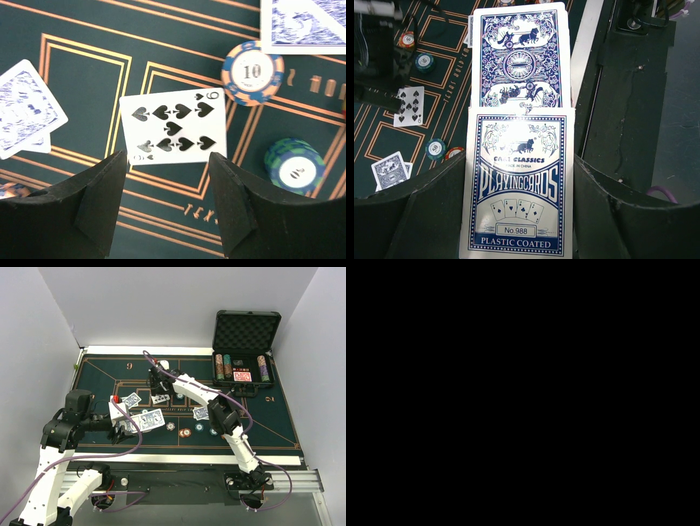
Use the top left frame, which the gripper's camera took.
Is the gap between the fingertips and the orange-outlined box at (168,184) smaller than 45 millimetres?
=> no
